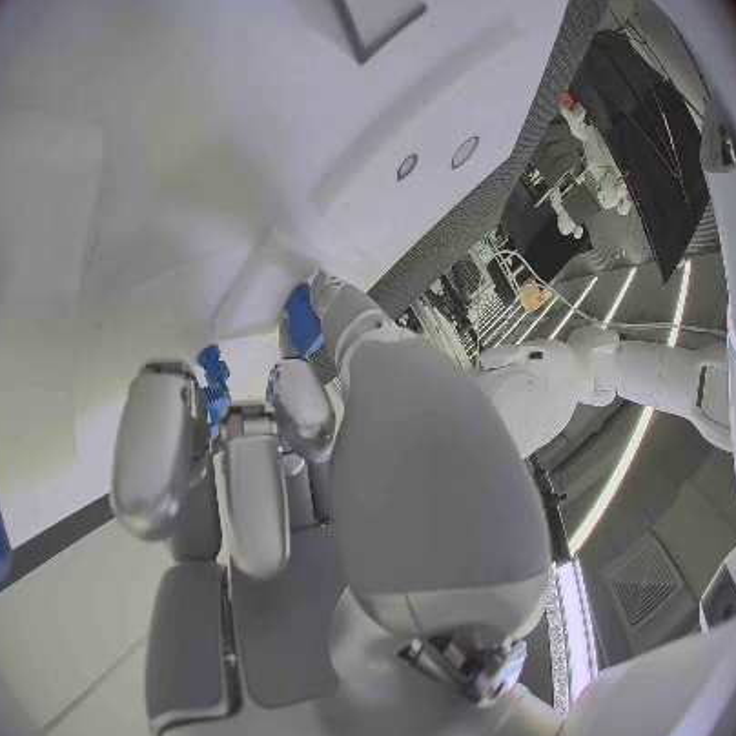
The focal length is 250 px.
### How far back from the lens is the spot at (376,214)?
12.4 cm.

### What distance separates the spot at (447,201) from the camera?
17.6 cm.

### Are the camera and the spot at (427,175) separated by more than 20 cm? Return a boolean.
False

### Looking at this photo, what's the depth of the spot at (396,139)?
8.1 cm.

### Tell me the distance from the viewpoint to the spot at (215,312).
9.7 cm.

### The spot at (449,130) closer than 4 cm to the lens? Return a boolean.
False

